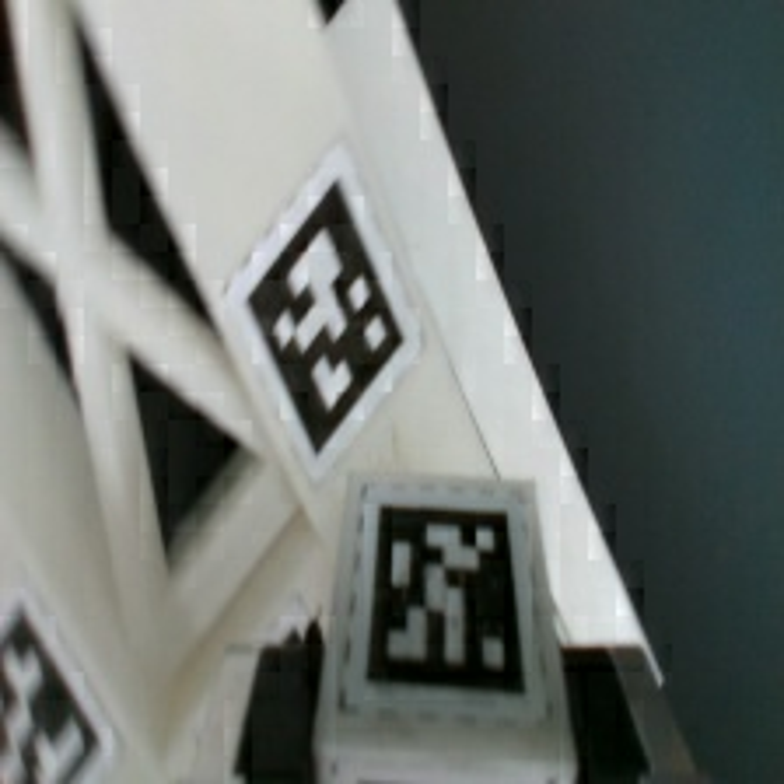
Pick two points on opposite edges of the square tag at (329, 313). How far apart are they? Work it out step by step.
Physical size: about 3.0 cm
Opposite edges: (250, 346), (399, 284)
Size in the image = sqrt((399 - 250)^2 + (346 - 284)^2) = 161 px
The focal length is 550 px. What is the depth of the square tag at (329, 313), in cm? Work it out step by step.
Distance from the camera = focal length * physical size / size in the image = 550 * 3.0 / 161 = 10.2 cm
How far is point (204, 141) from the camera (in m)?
0.10
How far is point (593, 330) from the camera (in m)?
0.21
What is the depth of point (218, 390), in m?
0.12
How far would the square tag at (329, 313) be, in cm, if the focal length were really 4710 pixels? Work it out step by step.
Distance from the camera = focal length * physical size / size in the image = 4710 * 3.0 / 161 = 87.8 cm
